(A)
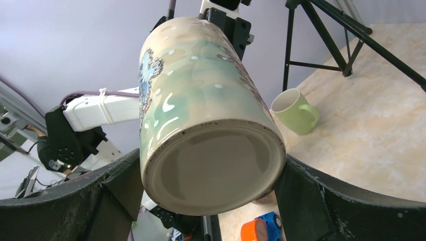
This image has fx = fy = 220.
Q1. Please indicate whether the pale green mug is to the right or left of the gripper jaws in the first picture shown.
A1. Right

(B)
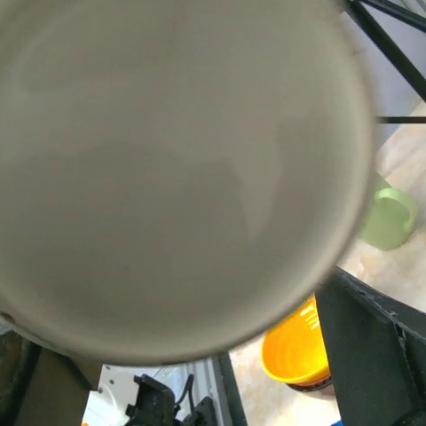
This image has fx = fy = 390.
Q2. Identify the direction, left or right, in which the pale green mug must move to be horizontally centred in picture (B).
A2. Left

